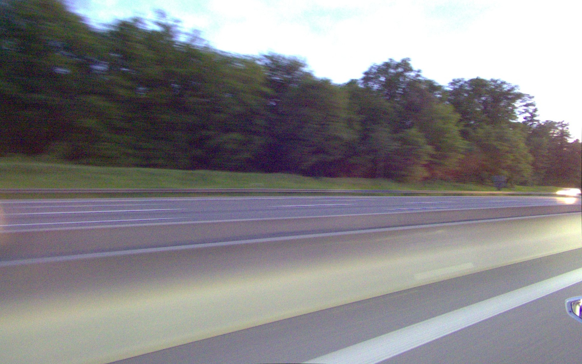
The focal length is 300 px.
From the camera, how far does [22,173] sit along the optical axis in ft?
82.3

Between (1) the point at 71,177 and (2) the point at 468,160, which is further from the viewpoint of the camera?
(2) the point at 468,160

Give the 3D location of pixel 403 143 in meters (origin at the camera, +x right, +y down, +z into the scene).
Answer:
(19.10, -6.68, 51.62)

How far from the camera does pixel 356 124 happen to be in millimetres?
46604

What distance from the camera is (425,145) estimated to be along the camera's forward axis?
50.3 meters

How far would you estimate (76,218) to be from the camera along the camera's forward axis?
11343 mm

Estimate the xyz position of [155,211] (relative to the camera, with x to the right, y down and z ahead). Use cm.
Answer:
(-644, 125, 1403)

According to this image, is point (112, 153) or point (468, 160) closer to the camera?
point (112, 153)

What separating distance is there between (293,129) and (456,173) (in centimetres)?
3648

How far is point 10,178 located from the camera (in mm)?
23572

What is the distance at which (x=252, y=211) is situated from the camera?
14.9 metres

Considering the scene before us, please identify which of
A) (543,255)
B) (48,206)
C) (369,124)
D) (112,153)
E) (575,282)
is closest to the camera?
(575,282)

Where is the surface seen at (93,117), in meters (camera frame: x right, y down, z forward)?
(-22.50, -7.25, 33.56)

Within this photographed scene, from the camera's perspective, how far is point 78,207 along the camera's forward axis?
51.9 ft

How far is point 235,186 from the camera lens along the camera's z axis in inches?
1238

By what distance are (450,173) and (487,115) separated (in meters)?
28.1

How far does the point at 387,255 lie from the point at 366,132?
49.8 meters

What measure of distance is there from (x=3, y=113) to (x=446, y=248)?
171 ft

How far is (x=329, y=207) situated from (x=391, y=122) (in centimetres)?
4233

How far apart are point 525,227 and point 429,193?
3789cm

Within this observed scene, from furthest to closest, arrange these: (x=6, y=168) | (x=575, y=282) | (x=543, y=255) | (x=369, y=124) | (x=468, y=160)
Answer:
(x=468, y=160), (x=369, y=124), (x=6, y=168), (x=543, y=255), (x=575, y=282)

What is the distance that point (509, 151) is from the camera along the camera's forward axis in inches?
2407

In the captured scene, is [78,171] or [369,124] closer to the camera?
[78,171]
